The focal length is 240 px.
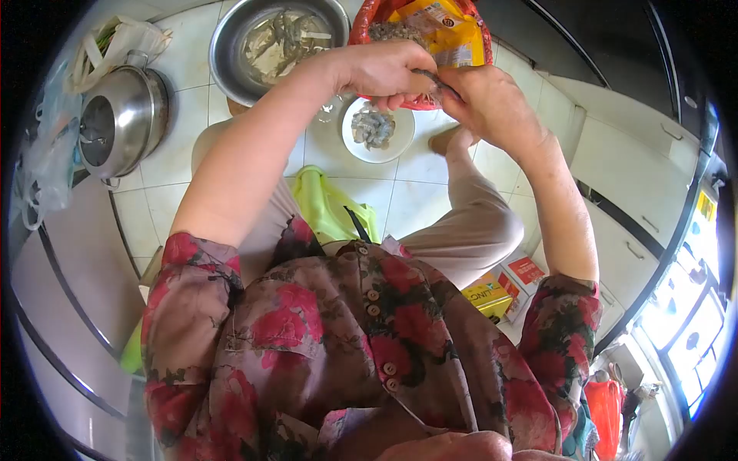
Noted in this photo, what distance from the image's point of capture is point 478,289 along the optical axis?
0.805 m

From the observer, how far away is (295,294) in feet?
0.708

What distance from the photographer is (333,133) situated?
2.106ft

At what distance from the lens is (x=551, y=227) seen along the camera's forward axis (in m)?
0.205

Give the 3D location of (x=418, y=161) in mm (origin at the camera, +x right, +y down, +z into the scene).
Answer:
(151, -257, 741)

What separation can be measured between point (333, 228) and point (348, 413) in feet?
1.395

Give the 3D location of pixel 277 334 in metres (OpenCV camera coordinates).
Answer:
(-0.075, 0.076, 0.167)

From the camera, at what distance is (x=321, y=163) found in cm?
66.7

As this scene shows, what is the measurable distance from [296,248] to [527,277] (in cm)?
105.0

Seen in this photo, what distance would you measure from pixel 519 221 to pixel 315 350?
0.460 metres

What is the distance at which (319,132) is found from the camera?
2.092 feet

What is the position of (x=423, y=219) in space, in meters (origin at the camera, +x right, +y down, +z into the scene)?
(0.197, -0.078, 0.894)

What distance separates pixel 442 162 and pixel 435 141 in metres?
0.084

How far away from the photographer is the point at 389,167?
724 mm

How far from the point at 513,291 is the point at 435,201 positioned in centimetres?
58.5

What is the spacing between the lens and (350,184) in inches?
28.77

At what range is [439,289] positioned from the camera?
10.69 inches

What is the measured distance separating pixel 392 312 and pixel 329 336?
0.230ft
